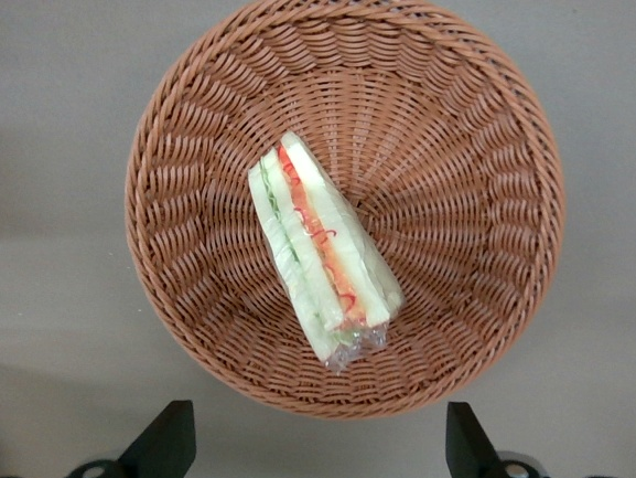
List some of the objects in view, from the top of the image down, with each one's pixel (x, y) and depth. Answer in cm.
- brown wicker basket: [441, 147], 30.6 cm
- wrapped sandwich: [343, 295], 23.3 cm

